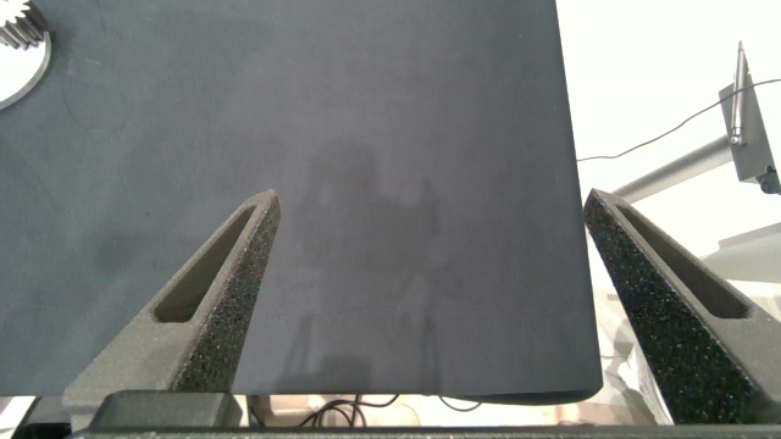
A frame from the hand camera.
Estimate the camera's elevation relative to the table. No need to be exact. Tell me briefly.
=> It's 35 cm up.
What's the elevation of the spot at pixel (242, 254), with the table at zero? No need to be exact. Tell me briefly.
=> It's 25 cm up.
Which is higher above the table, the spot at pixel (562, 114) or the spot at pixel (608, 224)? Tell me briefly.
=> The spot at pixel (608, 224) is higher.
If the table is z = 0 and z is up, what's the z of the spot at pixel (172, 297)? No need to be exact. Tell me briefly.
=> Its height is 26 cm.
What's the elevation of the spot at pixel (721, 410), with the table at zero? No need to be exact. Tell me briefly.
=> Its height is 28 cm.
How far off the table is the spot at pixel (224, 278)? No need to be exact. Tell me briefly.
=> Its height is 26 cm.
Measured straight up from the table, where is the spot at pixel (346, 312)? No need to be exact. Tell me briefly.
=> Its height is 0 cm.
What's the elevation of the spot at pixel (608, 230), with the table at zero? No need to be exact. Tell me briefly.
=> Its height is 26 cm.
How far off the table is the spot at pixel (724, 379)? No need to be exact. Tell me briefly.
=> Its height is 29 cm.
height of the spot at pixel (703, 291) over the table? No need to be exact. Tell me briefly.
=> Its height is 28 cm.
